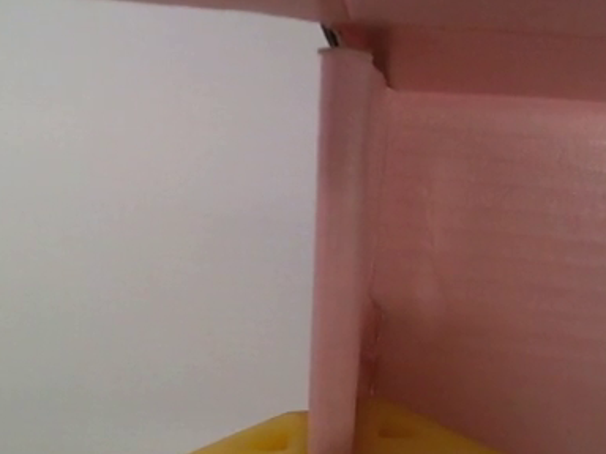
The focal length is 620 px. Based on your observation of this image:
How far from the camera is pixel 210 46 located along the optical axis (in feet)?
1.033

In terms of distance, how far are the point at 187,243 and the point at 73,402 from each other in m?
0.075

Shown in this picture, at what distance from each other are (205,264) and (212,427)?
0.066m

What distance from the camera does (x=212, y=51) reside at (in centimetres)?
31.4

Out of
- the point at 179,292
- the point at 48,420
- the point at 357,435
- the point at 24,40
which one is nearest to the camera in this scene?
the point at 357,435

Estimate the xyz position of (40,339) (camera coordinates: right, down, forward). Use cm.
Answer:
(-10.0, 4.3, 23.7)

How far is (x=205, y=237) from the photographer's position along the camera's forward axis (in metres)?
0.261

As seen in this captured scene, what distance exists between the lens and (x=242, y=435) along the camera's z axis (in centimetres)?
8.1

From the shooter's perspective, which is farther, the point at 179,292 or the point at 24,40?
the point at 24,40

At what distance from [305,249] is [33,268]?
111mm

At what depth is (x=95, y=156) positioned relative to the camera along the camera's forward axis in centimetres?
27.9

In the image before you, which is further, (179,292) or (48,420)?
(179,292)

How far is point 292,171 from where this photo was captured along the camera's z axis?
28.0 cm

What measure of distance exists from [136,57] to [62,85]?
0.039 m

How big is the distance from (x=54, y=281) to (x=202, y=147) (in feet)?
0.284

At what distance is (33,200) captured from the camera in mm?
267

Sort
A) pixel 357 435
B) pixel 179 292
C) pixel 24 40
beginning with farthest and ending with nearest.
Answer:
1. pixel 24 40
2. pixel 179 292
3. pixel 357 435

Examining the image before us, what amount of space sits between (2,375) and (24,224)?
0.064 m

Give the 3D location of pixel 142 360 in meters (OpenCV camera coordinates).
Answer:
(-0.060, 0.050, 0.235)

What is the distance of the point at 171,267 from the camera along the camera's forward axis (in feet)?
0.834

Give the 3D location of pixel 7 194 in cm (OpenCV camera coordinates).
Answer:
(-12.8, -1.4, 26.8)

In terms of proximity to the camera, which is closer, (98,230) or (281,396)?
(281,396)

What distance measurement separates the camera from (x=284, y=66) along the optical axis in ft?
1.017
